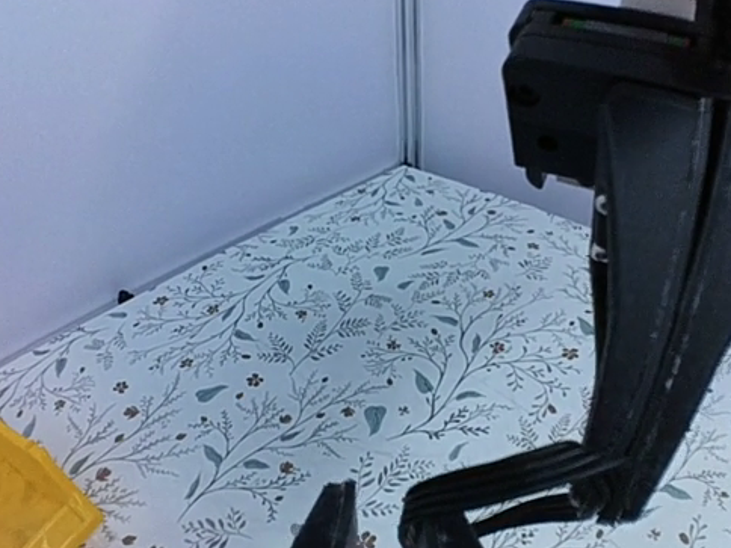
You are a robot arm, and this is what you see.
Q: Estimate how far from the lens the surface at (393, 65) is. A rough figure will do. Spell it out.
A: Thirty-three inches.
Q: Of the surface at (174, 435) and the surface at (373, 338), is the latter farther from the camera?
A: Yes.
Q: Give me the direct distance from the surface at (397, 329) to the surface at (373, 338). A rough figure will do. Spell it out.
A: One inch.
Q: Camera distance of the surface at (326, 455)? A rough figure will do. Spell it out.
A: Sixteen inches.
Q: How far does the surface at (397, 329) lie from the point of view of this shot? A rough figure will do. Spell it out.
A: Twenty-one inches.
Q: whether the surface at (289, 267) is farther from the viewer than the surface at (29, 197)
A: Yes.
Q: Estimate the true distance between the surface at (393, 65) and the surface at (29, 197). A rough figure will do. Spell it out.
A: Twenty-four inches.
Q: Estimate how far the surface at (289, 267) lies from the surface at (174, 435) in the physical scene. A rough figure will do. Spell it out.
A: Eleven inches.
